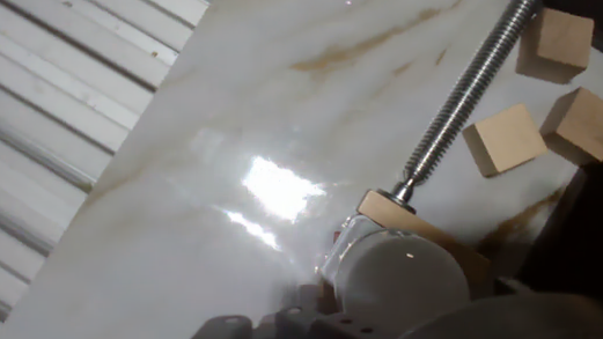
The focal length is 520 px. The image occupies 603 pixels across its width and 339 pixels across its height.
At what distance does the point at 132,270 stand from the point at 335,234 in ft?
0.395

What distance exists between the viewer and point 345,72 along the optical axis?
31.7 cm

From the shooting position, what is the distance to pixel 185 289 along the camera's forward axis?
30.7cm

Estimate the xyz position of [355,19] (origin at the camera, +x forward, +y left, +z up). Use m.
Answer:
(0.320, -0.033, 0.092)

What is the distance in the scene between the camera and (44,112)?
1.056 feet

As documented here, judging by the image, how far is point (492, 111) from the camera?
1.022ft

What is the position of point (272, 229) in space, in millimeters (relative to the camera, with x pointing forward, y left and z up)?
(309, 17, -36)

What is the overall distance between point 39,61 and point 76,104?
0.036 meters

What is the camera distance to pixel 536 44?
0.943 feet

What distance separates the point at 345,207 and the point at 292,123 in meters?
0.060

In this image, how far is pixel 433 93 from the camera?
12.35 inches

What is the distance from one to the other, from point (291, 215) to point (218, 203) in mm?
44

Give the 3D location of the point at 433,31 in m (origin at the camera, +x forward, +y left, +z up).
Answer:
(0.317, -0.080, 0.084)

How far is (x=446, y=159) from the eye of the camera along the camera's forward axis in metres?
0.310

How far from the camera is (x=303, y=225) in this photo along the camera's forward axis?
0.309 metres

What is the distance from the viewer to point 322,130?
0.314 metres

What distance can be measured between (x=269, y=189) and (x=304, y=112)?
51mm

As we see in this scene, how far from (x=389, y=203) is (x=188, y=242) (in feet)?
0.395
